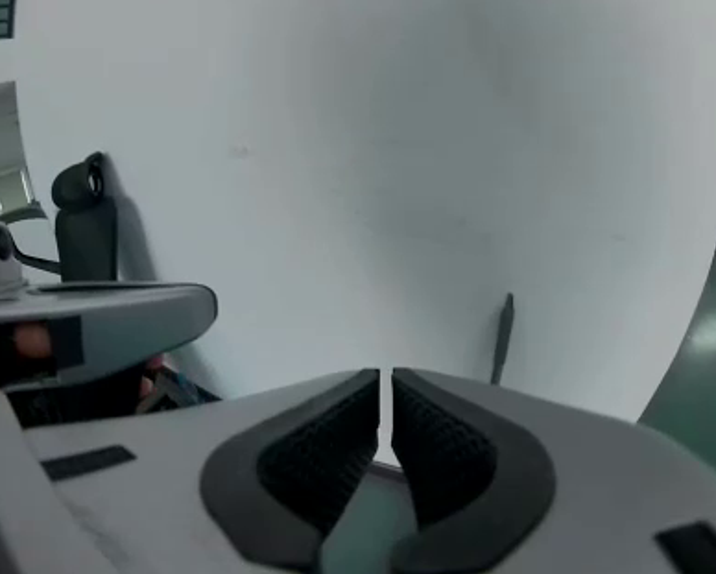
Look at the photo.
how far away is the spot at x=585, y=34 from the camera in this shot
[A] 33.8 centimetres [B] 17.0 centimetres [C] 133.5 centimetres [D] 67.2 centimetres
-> [B]
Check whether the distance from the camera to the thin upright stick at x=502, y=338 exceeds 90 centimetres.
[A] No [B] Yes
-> [A]
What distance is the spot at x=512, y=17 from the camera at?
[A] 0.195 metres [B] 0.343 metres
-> [A]
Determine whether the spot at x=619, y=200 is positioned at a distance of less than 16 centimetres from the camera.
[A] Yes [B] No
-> [B]
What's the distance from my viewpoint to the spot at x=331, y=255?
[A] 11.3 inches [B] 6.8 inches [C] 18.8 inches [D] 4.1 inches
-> [C]
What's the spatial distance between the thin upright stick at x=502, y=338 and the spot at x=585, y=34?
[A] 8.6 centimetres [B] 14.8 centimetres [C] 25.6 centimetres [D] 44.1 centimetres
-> [D]
